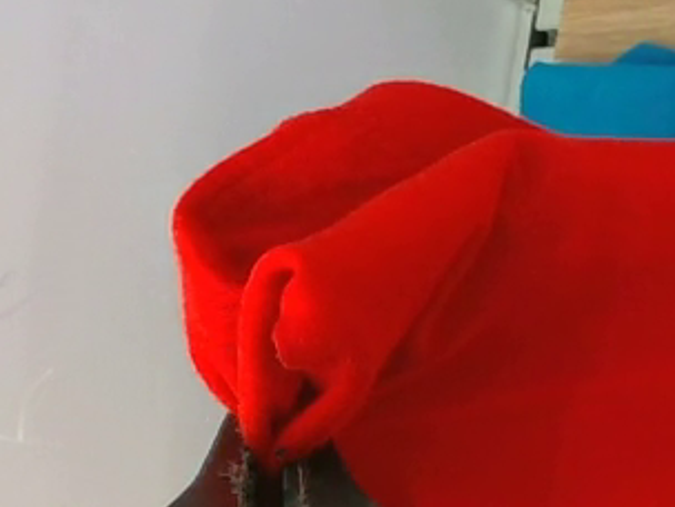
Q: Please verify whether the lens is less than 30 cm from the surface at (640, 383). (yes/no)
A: Yes.
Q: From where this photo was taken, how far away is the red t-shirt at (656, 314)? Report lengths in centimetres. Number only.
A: 19.0
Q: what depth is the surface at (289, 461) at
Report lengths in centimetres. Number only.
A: 11.6
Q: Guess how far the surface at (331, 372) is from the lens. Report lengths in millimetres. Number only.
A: 119
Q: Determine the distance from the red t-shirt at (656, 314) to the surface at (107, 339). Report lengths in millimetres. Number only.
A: 224
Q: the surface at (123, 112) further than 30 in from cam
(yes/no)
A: No.
